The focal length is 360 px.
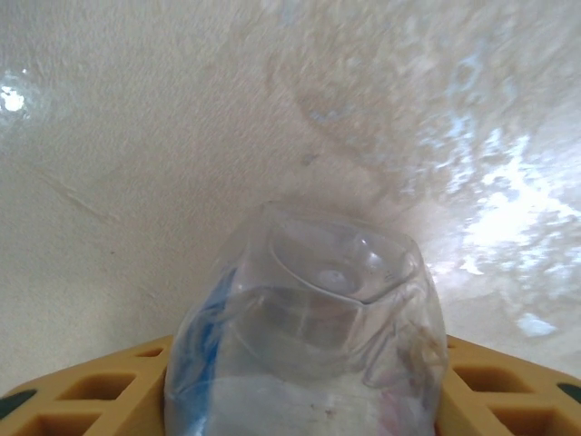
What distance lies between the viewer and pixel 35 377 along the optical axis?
13.1 cm

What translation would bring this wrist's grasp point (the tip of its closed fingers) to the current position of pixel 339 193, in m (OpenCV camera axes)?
(0.014, -0.040, 0.002)

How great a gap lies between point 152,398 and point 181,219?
0.163ft

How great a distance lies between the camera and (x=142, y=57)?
0.279ft

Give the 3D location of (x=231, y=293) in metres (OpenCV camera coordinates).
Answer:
(-0.013, 0.018, 0.079)

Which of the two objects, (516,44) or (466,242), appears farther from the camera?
(466,242)

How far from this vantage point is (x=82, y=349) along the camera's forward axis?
12.5 centimetres

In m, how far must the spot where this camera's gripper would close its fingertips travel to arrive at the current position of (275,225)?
0.032

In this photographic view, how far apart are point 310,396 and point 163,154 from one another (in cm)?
6.9

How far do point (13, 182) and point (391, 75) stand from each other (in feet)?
0.353

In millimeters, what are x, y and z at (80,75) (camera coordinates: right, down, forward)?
(-52, -35, 88)

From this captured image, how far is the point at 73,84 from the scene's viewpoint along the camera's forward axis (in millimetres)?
89

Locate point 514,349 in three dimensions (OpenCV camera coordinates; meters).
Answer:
(0.074, 0.043, 0.113)

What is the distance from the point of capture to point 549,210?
0.094 metres

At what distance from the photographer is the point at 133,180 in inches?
3.86

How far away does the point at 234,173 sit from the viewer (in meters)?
0.095

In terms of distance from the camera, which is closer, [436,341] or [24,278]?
[436,341]

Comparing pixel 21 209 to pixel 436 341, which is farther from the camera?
pixel 21 209

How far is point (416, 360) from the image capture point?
0.238ft

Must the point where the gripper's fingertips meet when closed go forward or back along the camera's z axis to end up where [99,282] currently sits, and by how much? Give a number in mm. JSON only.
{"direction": "forward", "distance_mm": 19}

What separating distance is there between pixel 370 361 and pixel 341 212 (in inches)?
1.65

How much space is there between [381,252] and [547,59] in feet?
0.194

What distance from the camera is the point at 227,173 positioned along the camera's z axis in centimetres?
9.6

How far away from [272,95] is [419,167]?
42mm

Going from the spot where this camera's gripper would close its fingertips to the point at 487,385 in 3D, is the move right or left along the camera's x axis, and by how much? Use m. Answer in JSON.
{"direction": "right", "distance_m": 0.040}
